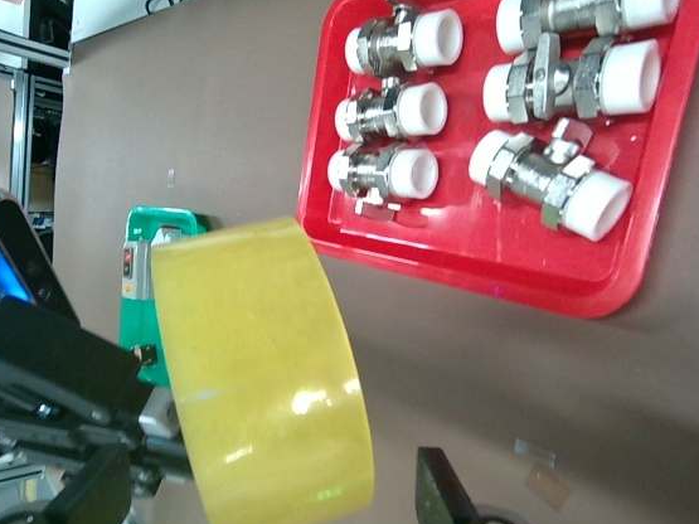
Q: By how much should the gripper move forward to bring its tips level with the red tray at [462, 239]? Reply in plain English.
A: Around 25.2 cm to go.
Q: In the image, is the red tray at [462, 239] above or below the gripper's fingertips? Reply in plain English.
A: In the image, the red tray at [462, 239] is above the gripper's fingertips.
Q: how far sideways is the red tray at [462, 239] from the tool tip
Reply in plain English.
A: 14.1 cm to the right to line up with the red tray at [462, 239].
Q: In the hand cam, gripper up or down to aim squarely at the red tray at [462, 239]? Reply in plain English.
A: Up, toward the red tray at [462, 239].
